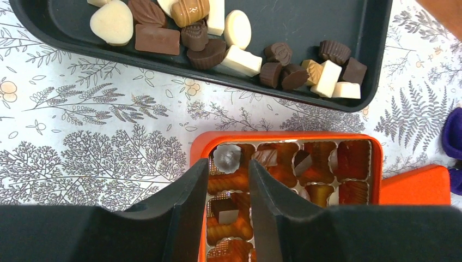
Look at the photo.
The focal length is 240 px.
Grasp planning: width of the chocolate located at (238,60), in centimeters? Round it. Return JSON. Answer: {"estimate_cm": 2}
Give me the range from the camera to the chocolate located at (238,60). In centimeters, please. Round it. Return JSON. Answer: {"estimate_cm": 22}
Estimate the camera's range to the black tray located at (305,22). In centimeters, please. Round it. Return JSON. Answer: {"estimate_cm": 26}
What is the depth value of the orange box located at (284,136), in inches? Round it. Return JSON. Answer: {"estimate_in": 8}
